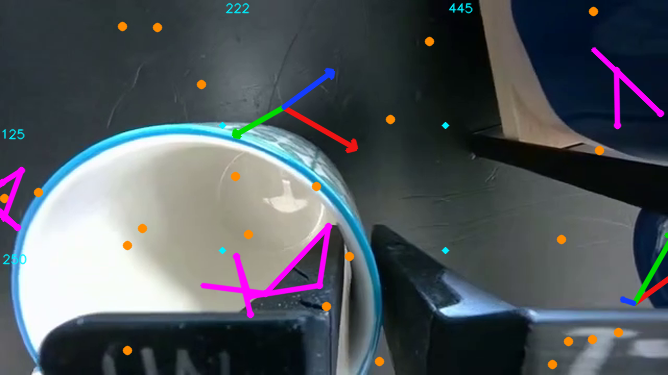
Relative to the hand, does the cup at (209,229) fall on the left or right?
Left
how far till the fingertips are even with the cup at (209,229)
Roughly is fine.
4 centimetres
